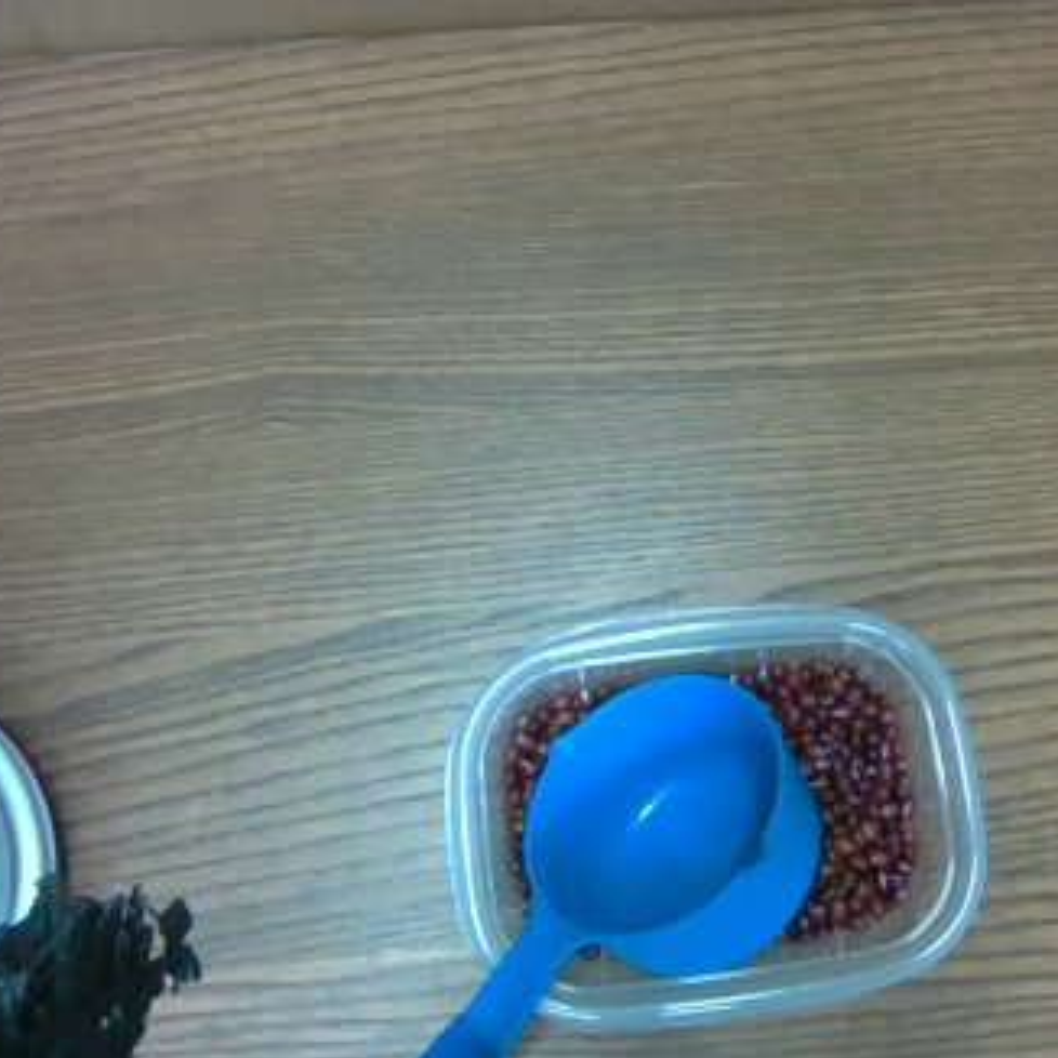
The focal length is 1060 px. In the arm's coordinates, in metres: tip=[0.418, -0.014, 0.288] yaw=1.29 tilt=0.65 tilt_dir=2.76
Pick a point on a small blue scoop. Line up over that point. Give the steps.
Small blue scoop: pixel (673, 825)
Going straight down, the gripper lands at: (615, 861)
Offset right in the image ~ 0.015 m
Offset up in the image ~ 0.010 m
Image right, in the arm's axes = (cos(yaw), sin(yaw)) = (cos(1.29), sin(1.29)) = (0.277, 0.961)
Image up, in the arm's axes = (-sin(yaw), cos(yaw)) = (-0.961, 0.277)
Move = offset right * image right + offset up * image up = 0.015 * (0.277, 0.961) + 0.010 * (-0.961, 0.277) = (-0.005, 0.017) m
Target = tip + move = (0.418, -0.014) + (-0.005, 0.017) = (0.413, 0.003) m
Length of the move = sqrt((-0.005)**2 + 0.017**2) = 0.018 m
Lined up to begin with (within 0.02 m)? 0.018 < 0.02, so yes
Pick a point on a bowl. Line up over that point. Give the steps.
Bowl: pixel (624, 650)
Going straight down, the gripper lands at: (615, 861)
Offset right in the image ~ 0.002 m
Offset up in the image ~ 0.062 m
Image right, in the arm's axes = (cos(yaw), sin(yaw)) = (cos(1.29), sin(1.29)) = (0.277, 0.961)
Image up, in the arm's axes = (-sin(yaw), cos(yaw)) = (-0.961, 0.277)
Move = offset right * image right + offset up * image up = 0.002 * (0.277, 0.961) + 0.062 * (-0.961, 0.277) = (-0.059, 0.019) m
Target = tip + move = (0.418, -0.014) + (-0.059, 0.019) = (0.359, 0.005) m
Length of the move = sqrt((-0.059)**2 + 0.019**2) = 0.062 m
Lined up to begin with (within 0.02 m)? 0.062 >= 0.02, so no
